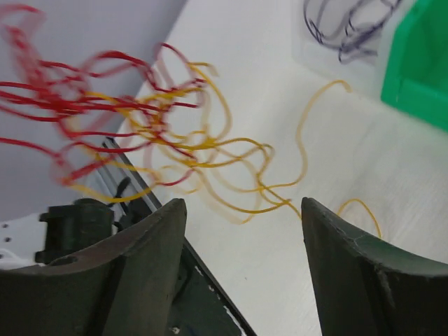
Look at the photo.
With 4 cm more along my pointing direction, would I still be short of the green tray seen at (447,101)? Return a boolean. true
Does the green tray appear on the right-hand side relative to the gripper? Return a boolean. true
